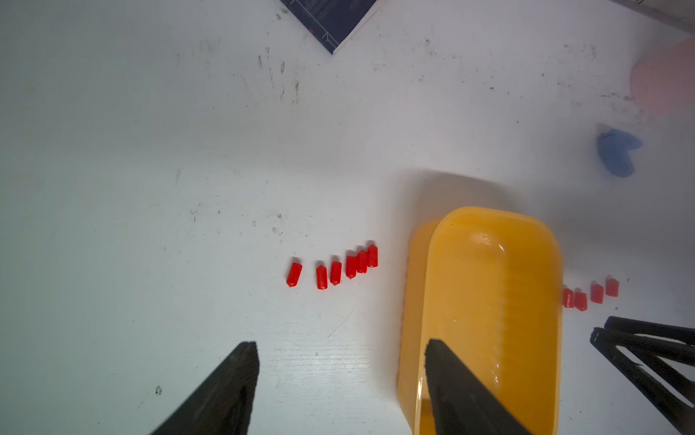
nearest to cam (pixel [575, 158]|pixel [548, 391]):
pixel [548, 391]
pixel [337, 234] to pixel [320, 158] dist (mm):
84
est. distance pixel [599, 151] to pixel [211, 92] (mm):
548
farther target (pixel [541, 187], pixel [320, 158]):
pixel [541, 187]
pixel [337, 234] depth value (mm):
280
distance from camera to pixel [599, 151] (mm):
373
